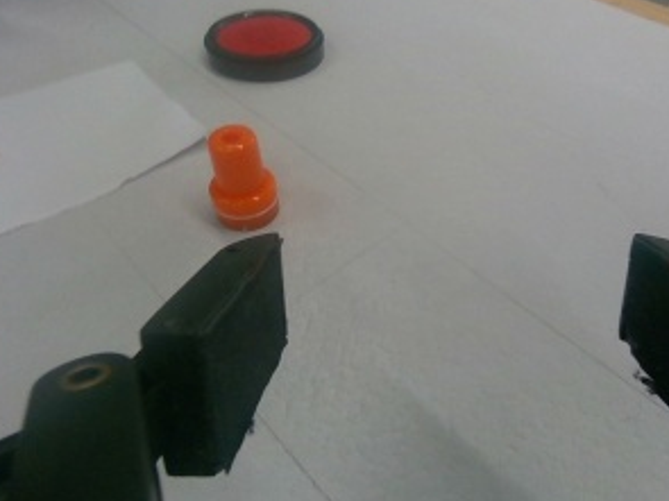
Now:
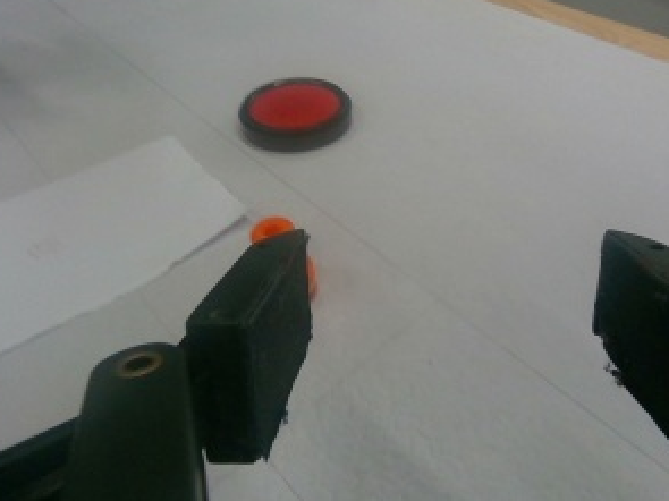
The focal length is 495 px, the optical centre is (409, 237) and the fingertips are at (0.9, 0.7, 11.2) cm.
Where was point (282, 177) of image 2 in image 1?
[248, 105]
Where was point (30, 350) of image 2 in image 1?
out of view
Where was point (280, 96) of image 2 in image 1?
[248, 26]
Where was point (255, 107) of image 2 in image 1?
[221, 35]
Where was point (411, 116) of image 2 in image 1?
[386, 53]
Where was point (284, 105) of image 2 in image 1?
[253, 35]
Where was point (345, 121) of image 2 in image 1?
[318, 54]
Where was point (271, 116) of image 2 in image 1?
[238, 45]
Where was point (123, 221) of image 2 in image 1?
[74, 139]
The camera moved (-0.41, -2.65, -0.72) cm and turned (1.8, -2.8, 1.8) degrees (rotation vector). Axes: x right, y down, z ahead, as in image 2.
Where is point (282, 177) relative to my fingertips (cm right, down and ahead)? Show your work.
Same point in image 1: (248, 105)
Lens distortion: small
Corrected for the turn = (248, 105) rotated by (-1.8, 2.8, -1.8) degrees = (272, 128)
Parallax in y = 128 − 177 = -49 px
Pixels from centre = 128 − 237 = -109 px
Depth = (focal length × move down − pixels from centre × move ahead) ÷ parallax = (495 × (-2.65) − (-109) × (-0.72)) ÷ (-49) = (-1311.75 − 78.48) ÷ (-49) = -1390.23 ÷ (-49) = 28.4 cm
Right of the camera = (x − centre x) × depth ÷ focal length = (282 − 409) × 28.4 ÷ 495 = -7.3 cm
Down from the camera = (y − centre y) × depth ÷ focal length = (177 − 237) × 28.4 ÷ 495 = -3.4 cm
From the fingertips = (right, down, depth) − fingertips = (-7.3, -3.4, 28.4) − (0.9, 0.7, 11.2) = (-8.2, -4.1, 17.2) cm
Would the fingertips close on that exact spot? no
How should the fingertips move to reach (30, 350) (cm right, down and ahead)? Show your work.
Same point in image 1: out of view, so can't triangulate
Depth by eye ≈ 19.6 cm
Right of the camera ≈ -15.2 cm
Down from the camera ≈ 4.5 cm
From the fingertips = (right, down, depth) − fingertips = (-15.2, 4.5, 19.6) − (0.9, 0.7, 11.2) = (-16.1, 3.8, 8.4) cm
Would the fingertips close on that exact spot? no
